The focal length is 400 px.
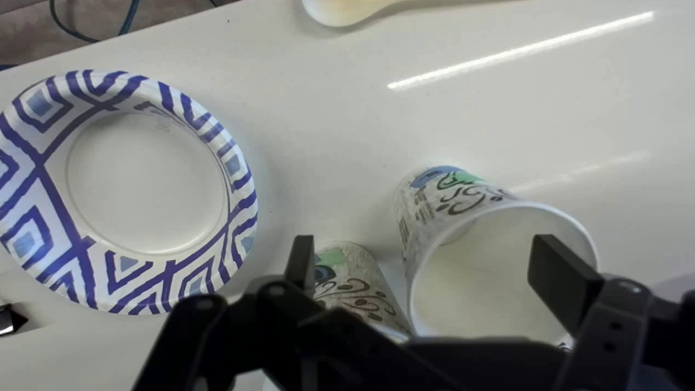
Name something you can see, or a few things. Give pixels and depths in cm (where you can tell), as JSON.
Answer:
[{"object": "pale spoon", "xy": [347, 10]}, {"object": "patterned paper plate", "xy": [154, 183], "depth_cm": 26.6}]

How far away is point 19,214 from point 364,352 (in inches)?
10.08

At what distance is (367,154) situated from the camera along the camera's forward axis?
0.27m

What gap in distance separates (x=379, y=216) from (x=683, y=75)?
8.83 inches

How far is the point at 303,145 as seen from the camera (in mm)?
268

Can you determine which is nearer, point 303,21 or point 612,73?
point 303,21

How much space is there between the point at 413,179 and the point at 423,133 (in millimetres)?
32

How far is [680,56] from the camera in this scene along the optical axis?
10.43 inches

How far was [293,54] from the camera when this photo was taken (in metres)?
0.25

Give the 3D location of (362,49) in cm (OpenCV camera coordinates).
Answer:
(0.9, -9.0, 25.0)

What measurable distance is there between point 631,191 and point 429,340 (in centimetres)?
27.8

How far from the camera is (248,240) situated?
0.25 metres

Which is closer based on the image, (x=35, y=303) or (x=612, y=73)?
(x=612, y=73)

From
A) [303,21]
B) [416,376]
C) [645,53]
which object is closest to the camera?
[416,376]

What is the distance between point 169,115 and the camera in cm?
23.8

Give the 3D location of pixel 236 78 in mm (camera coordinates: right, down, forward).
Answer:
(-69, -73, 251)

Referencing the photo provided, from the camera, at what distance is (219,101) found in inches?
10.03

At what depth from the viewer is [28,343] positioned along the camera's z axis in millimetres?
302
